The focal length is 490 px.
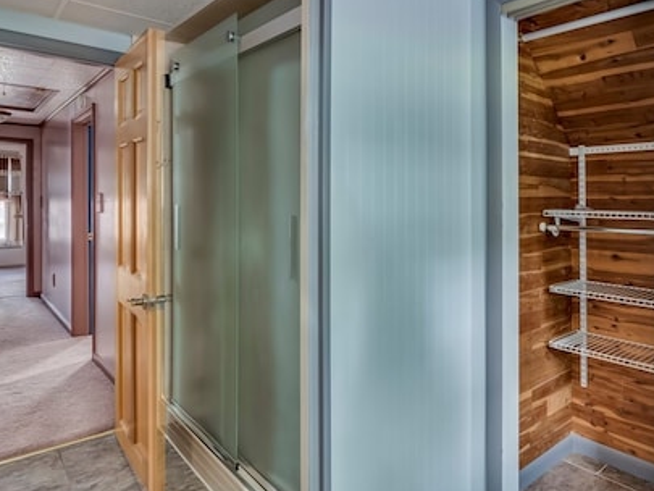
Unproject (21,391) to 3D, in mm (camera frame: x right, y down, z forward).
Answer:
(-2197, 1049, 3972)

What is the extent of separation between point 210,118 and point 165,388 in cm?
173

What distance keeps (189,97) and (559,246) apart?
7.13 ft

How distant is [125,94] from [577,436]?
3199 mm

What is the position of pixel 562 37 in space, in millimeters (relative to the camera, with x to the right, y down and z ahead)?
(1097, -964, 2070)

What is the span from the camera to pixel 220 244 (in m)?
2.56

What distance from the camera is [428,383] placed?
1.97m

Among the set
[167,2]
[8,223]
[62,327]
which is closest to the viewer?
[167,2]

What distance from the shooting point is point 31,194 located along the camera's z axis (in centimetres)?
730

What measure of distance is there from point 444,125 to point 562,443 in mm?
1963

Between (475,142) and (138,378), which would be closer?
(475,142)

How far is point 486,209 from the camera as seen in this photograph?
203 centimetres

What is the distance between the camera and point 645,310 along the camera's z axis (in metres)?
2.37

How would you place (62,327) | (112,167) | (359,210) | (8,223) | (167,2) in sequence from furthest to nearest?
(8,223) → (62,327) → (112,167) → (167,2) → (359,210)

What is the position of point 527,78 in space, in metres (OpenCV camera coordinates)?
(0.99, -0.83, 2.24)

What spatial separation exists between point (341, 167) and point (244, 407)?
1427 mm

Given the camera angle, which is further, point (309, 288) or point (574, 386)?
point (574, 386)

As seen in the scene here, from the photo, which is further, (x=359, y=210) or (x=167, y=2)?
(x=167, y=2)

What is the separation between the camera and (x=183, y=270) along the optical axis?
2.90m

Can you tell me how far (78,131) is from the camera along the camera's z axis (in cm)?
543

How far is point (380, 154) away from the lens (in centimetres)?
176

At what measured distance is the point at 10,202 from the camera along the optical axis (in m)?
10.3

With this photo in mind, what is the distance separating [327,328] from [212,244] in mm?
1139
